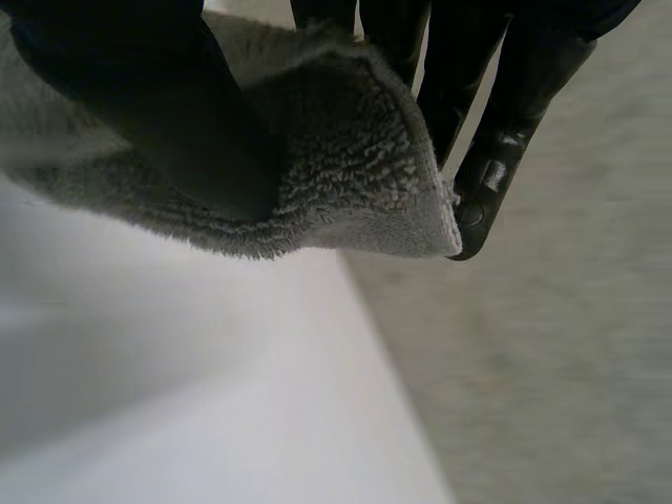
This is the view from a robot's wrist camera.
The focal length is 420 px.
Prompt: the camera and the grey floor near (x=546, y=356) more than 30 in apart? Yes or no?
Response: No

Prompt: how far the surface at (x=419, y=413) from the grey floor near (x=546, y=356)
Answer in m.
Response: 0.215

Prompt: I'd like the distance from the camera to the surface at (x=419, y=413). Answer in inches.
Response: 26.3

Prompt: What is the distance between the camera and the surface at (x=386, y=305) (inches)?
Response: 26.9

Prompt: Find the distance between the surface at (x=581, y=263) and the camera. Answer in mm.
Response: 567

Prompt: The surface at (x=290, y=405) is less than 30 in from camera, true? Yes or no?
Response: Yes

